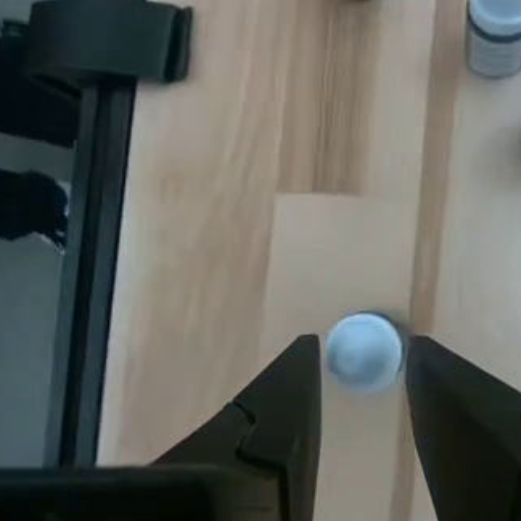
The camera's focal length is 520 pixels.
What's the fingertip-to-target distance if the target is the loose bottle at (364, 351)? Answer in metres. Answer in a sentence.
The loose bottle at (364, 351) lies roughly 0.02 m from the fingertips.
